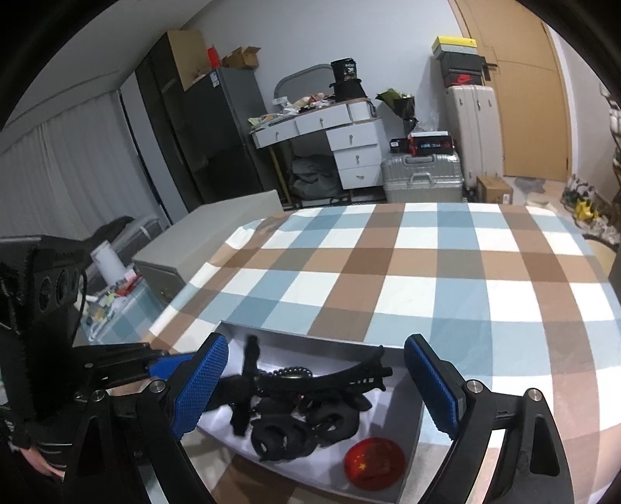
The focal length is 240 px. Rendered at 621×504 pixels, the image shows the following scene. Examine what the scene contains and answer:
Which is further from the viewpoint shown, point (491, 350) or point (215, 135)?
point (215, 135)

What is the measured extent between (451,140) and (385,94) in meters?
0.662

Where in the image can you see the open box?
(411, 438)

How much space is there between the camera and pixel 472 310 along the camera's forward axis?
0.208 m

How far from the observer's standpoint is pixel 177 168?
7.258ft

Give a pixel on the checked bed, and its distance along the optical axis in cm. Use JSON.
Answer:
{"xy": [388, 271], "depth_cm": 29.9}

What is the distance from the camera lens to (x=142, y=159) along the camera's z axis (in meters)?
2.262

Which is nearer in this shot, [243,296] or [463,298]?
[463,298]

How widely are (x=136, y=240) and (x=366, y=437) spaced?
5.860ft

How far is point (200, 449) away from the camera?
0.159 meters

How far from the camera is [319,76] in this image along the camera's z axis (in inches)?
58.29

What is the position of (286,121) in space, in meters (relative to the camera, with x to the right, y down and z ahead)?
(-0.224, -1.069, 1.482)

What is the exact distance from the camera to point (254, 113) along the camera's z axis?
5.724ft

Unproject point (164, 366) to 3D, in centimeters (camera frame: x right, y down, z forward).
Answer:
(-10.7, 6.8, 13.2)

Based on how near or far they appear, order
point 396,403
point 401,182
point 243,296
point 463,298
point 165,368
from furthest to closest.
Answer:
point 401,182 > point 243,296 > point 463,298 > point 396,403 > point 165,368

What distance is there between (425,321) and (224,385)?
0.191 m

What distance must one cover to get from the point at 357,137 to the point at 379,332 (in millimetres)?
1519

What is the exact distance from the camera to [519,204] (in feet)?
3.491

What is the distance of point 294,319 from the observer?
0.279m
